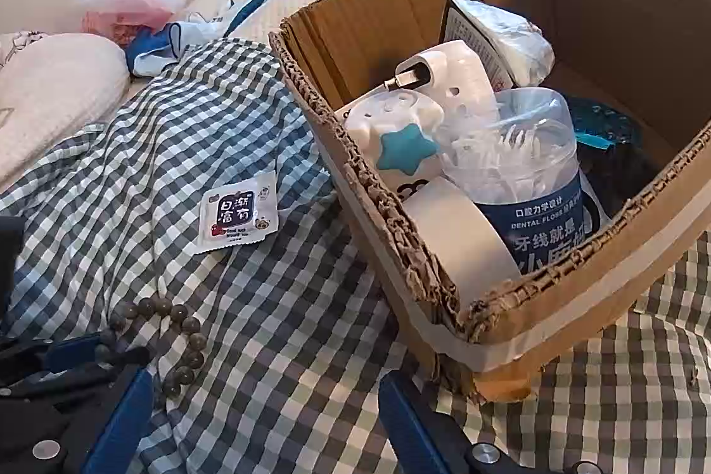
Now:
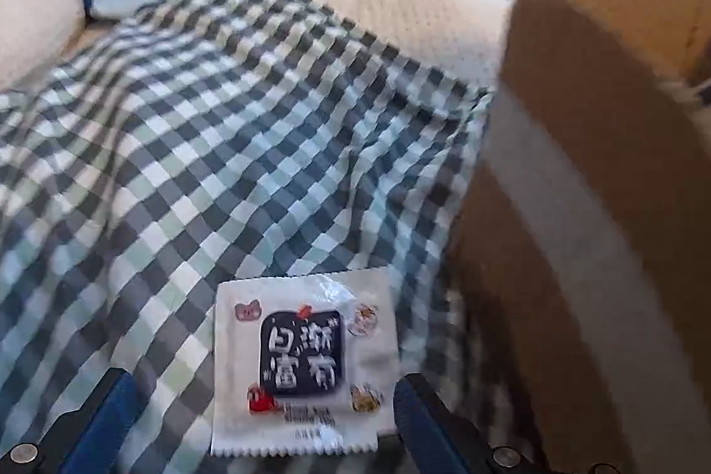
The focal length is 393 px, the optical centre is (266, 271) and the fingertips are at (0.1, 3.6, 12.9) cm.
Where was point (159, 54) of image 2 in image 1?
[176, 96]
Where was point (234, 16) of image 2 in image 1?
[218, 67]
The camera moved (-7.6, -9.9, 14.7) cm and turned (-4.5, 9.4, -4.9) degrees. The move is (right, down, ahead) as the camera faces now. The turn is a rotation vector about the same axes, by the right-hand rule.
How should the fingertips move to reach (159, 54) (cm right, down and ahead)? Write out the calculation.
In image 1: (176, 96)
Lens distortion: noticeable, but triangulation still works here
With the camera's turn undone = (176, 96) rotated by (4.5, -9.4, 4.9) degrees = (118, 36)
Shift in x = 118 − 159 = -41 px
Pixels from centre = 118 − 266 = -148 px
Depth = (focal length × move right − pixels from centre × move ahead) / shift = (393 × (-7.6) − (-148) × 14.7) / (-41) = (-2986.8 − (-2175.6)) / (-41) = -811.2 / (-41) = 19.8 cm
Right of the camera ≈ -6.2 cm
Down from the camera ≈ -12.6 cm
From the fingertips = (right, down, depth) − fingertips = (-6.2, -12.6, 19.8) − (0.1, 3.6, 12.9) = (-6.3, -16.2, 6.9) cm
Between the fingers? no
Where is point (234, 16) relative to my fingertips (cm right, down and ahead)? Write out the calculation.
In image 1: (218, 67)
Lens distortion: noticeable, but triangulation still works here
With the camera's turn undone = (218, 67) rotated by (4.5, -9.4, 4.9) degrees = (167, 12)
Shift in x = 167 − 234 = -67 px
Pixels from centre = 167 − 266 = -99 px
Depth = (focal length × move right − pixels from centre × move ahead) / shift = (393 × (-7.6) − (-99) × 14.7) / (-67) = (-2986.8 − (-1455.3)) / (-67) = -1531.5 / (-67) = 22.9 cm
Right of the camera ≈ -2.2 cm
Down from the camera ≈ -17.6 cm
From the fingertips = (right, down, depth) − fingertips = (-2.2, -17.6, 22.9) − (0.1, 3.6, 12.9) = (-2.3, -21.2, 10.0) cm
Between the fingers? no
